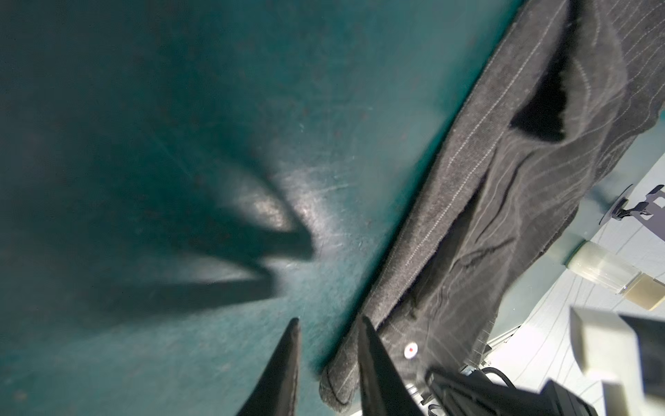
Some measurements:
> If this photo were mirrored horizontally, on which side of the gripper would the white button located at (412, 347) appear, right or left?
left
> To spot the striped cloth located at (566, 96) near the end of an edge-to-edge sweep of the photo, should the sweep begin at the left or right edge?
left
